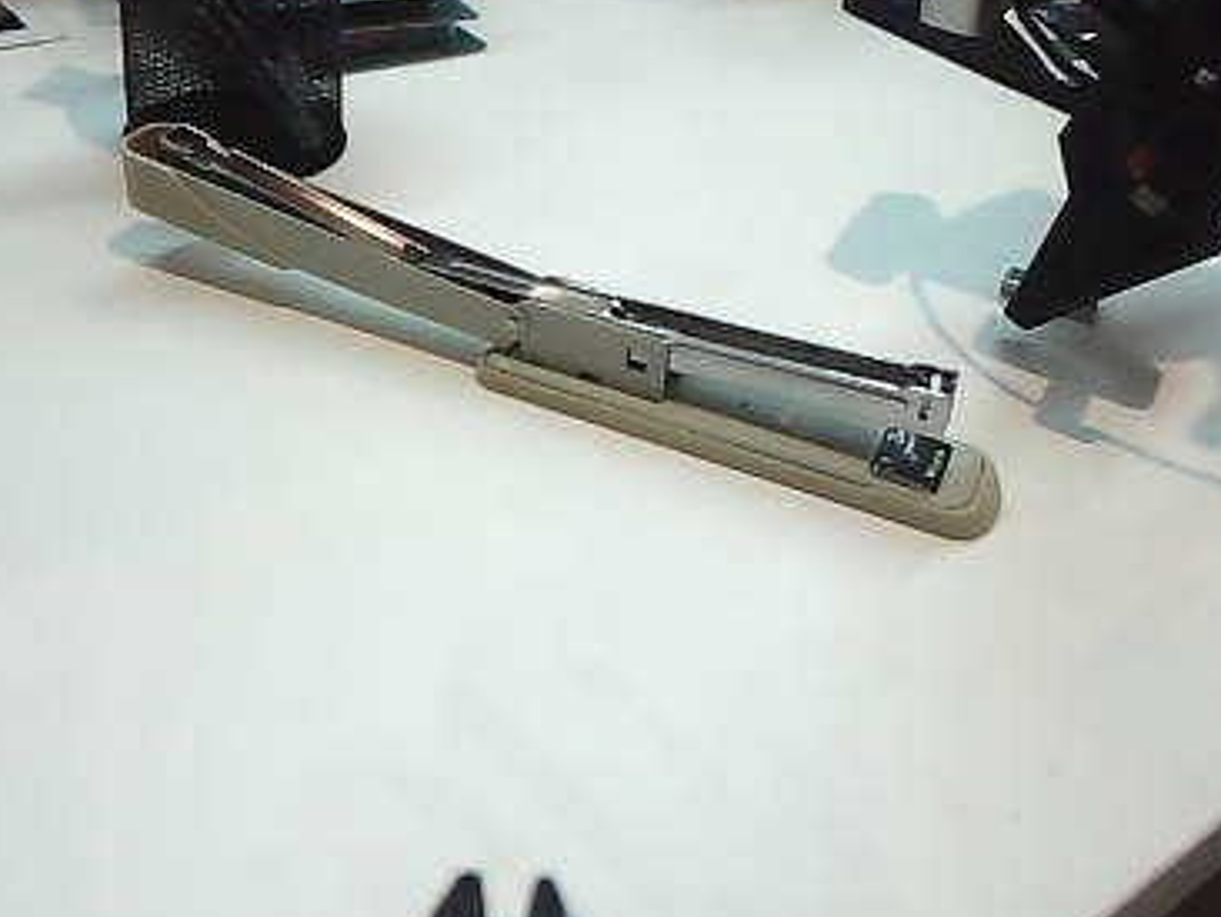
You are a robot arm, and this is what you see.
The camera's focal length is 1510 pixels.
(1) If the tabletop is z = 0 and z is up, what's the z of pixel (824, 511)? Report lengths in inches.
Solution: Around 0.0 inches.
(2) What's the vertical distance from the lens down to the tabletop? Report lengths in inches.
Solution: Around 10.5 inches.
